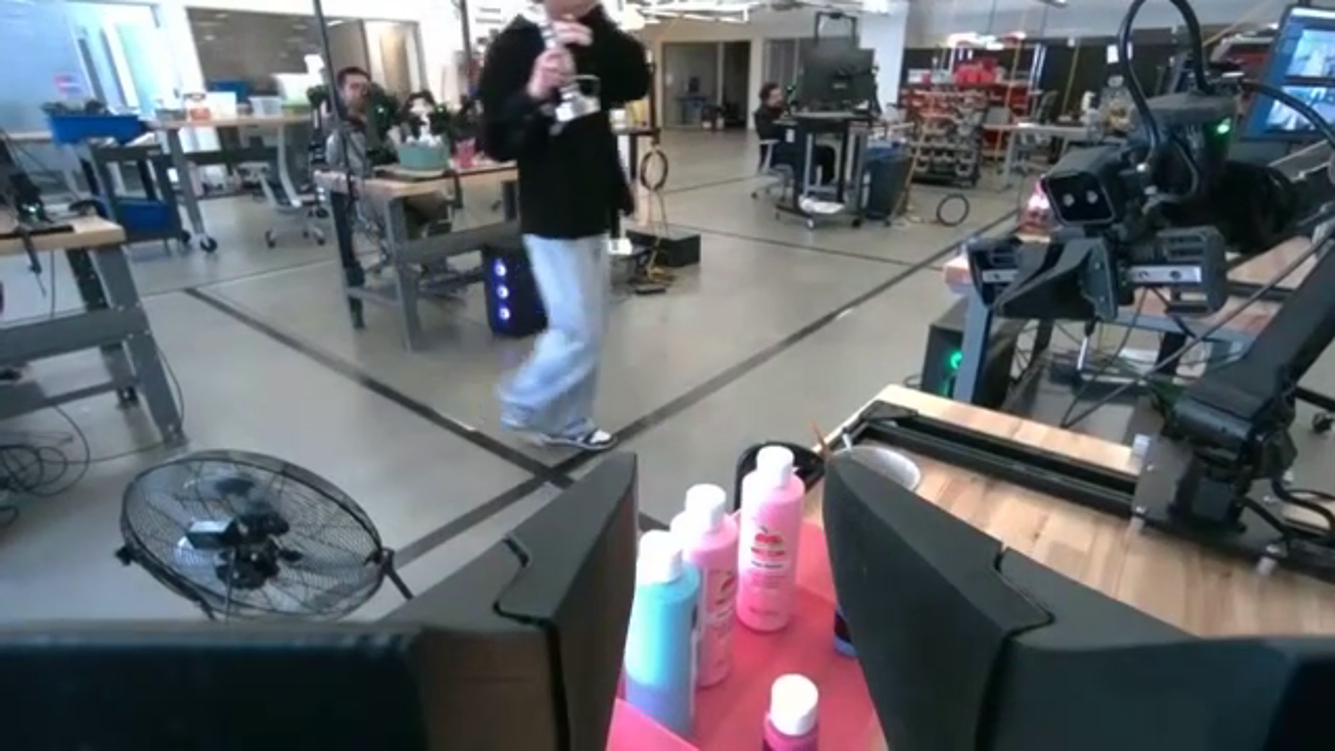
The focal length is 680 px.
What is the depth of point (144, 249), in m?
5.32
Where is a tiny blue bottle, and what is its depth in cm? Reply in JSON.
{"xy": [664, 612], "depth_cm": 42.3}
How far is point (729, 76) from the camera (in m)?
5.71
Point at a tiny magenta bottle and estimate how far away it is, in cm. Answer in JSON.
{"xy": [772, 487], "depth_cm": 52.7}
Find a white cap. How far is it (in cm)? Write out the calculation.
Location: (660, 545)
Opposite edges: (660, 530), (660, 583)
Size in pixels = 583 - 530 = 53 px
True size ≈ 3.2 cm
Distance = focal length * true size / size in pixels = 680 * 3.2 / 53 = 41.1 cm
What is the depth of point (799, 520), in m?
0.54
